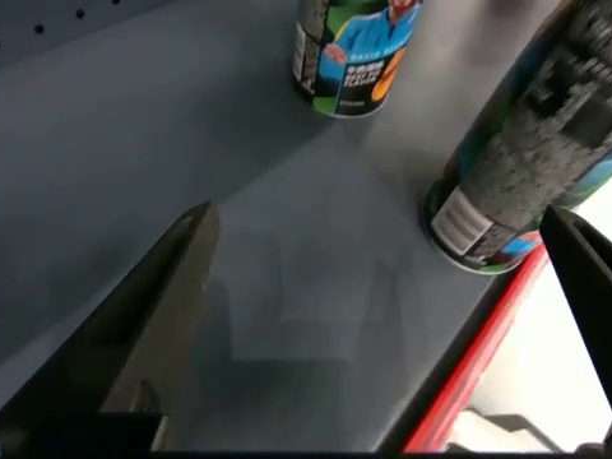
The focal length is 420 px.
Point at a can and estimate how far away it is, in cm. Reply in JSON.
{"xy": [353, 32], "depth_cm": 20.7}
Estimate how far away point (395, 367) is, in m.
0.187
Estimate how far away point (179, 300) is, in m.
0.096
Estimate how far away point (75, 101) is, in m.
0.230
